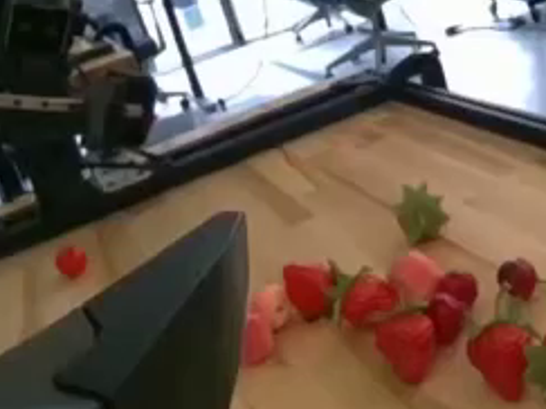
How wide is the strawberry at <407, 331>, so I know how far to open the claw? 2.9 centimetres
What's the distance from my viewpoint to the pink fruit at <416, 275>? 43.4 centimetres
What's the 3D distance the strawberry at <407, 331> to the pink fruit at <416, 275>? 6.2 centimetres
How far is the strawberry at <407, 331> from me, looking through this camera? 37.5 centimetres
